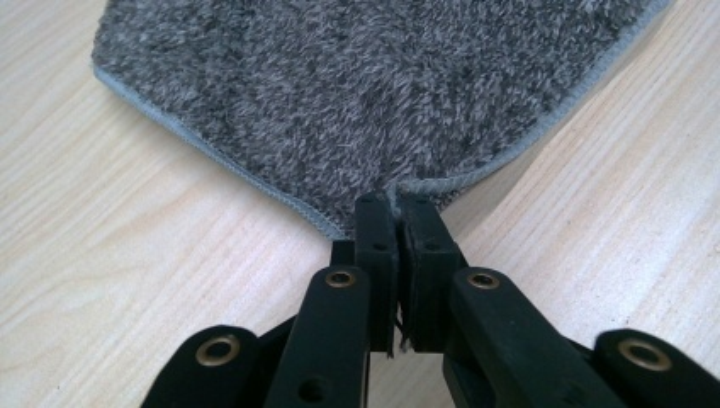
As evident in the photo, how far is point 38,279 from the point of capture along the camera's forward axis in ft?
0.47

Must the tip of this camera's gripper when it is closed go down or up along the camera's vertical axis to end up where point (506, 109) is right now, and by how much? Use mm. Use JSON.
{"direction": "up", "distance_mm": 40}

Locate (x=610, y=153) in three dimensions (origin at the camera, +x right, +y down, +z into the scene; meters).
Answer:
(0.087, -0.017, 0.127)

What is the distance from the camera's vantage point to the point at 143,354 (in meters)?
0.12

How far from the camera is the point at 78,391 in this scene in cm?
12.3

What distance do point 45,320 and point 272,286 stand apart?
0.09 metres

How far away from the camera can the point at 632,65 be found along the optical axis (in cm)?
13.8

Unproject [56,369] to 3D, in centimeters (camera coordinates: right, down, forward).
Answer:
(-10.6, 5.8, 12.8)

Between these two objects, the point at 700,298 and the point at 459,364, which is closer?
the point at 459,364

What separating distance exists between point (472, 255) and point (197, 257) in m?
0.10

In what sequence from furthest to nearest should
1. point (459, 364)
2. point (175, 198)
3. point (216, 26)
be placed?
1. point (216, 26)
2. point (175, 198)
3. point (459, 364)

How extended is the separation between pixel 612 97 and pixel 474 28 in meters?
0.06

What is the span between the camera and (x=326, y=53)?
15.9 cm

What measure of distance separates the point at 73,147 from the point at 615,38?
0.760 ft

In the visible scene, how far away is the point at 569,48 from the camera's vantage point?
0.441 ft

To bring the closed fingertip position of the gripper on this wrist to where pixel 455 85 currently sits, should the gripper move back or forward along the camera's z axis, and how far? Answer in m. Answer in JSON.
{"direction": "forward", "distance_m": 0.021}

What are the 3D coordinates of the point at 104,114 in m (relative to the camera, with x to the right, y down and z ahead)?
(-0.123, -0.043, 0.176)

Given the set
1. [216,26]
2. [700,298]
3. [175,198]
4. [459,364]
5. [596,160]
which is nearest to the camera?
[459,364]

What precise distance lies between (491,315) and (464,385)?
1.6 centimetres

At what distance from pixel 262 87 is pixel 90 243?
0.09 metres

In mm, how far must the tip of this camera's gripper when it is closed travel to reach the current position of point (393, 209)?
16

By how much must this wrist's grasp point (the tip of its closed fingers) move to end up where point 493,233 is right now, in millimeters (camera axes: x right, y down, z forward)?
(35, 2, 9)

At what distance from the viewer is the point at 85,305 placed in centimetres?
13.6

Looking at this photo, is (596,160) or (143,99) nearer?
(596,160)

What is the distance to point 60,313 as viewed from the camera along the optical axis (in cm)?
13.6

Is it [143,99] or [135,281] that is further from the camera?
[143,99]

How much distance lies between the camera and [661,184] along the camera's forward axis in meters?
0.12
